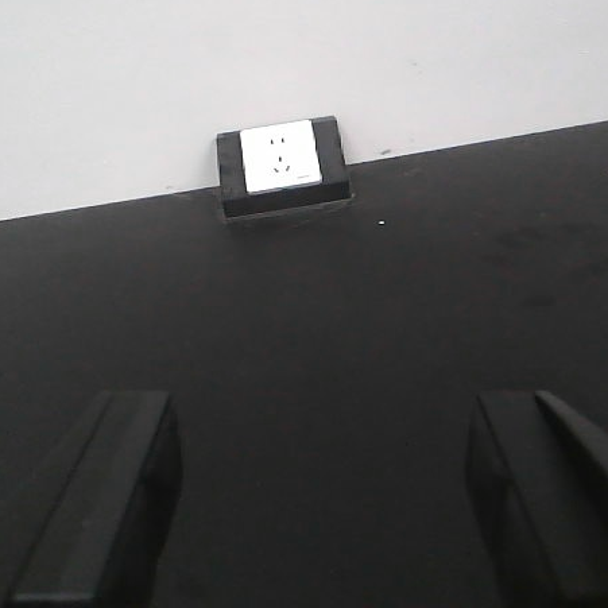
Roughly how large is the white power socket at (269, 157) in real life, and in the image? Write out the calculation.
Physical size ≈ 8.5 cm
Opposite edges: (243, 162), (316, 150)
Size in the image = √((316 − 243)² + (162 − 150)²) = 74 px
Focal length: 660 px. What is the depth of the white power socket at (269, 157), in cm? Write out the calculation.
Distance = focal length × physical size ÷ size in the image = 660 × 8.5 ÷ 74 = 75.8 cm
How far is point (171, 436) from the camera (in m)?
0.112
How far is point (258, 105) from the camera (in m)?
0.781
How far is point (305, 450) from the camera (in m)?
0.469
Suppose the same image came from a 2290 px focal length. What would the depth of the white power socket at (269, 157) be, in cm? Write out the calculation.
Distance = focal length × physical size ÷ size in the image = 2290 × 8.5 ÷ 74 = 263.0 cm
